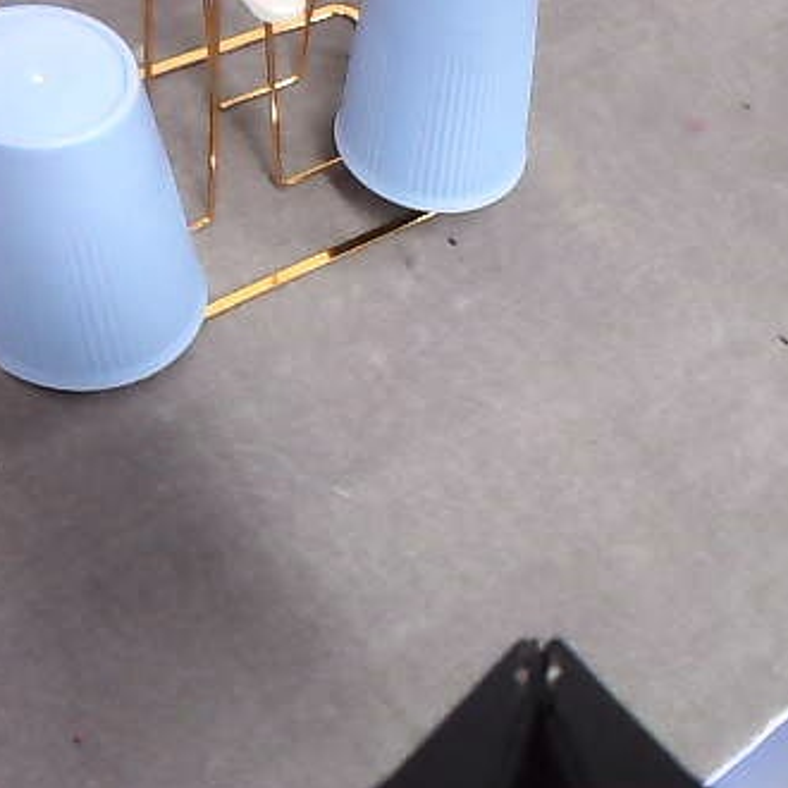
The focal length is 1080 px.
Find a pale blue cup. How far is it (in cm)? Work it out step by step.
Location: (82, 282)
Edges: (37, 5), (97, 387)
Size in the image = √((97 - 37)² + (387 - 5)²) = 387 px
True size ≈ 12.8 cm
Distance from the camera = focal length × true size / size in the image = 1080 × 12.8 / 387 = 35.7 cm
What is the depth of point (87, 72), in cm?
31.6
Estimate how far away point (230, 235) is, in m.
0.482
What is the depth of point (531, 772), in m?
0.112
